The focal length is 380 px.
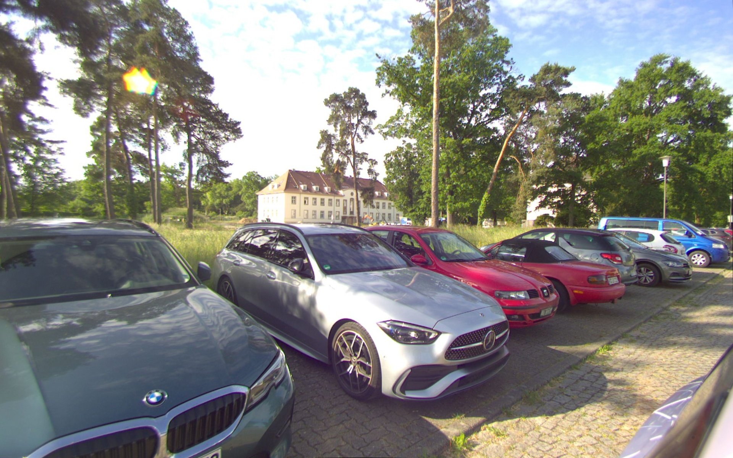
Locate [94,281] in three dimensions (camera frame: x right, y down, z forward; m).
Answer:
(-2.52, 0.51, 3.57)

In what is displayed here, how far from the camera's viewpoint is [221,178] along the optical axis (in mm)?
45518

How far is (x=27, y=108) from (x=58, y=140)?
4184 centimetres

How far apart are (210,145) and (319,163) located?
15892mm

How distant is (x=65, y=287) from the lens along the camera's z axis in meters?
4.07

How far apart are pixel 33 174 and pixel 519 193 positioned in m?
92.0

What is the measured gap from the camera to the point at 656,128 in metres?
58.4

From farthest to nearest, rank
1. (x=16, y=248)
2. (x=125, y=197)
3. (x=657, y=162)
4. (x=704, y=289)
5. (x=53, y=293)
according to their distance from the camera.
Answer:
(x=657, y=162), (x=125, y=197), (x=704, y=289), (x=53, y=293), (x=16, y=248)

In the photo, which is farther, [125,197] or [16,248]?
[125,197]

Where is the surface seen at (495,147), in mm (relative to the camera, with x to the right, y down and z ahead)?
(17967, -9943, 50758)

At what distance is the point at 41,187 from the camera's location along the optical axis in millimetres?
78151

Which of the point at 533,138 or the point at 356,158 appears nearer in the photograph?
the point at 533,138

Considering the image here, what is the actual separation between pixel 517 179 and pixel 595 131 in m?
19.4

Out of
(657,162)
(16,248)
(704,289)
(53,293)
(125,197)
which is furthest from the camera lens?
(657,162)

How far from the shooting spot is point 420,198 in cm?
7198

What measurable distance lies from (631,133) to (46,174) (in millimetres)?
111333

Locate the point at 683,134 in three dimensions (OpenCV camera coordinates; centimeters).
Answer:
(4778, -1291, 5622)

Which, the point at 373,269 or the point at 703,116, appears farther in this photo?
the point at 703,116

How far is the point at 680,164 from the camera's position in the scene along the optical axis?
51729 mm

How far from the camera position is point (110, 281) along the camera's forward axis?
3589mm

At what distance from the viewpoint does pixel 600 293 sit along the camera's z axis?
6.21m

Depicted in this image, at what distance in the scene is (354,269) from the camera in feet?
13.6

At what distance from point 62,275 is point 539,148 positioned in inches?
1810
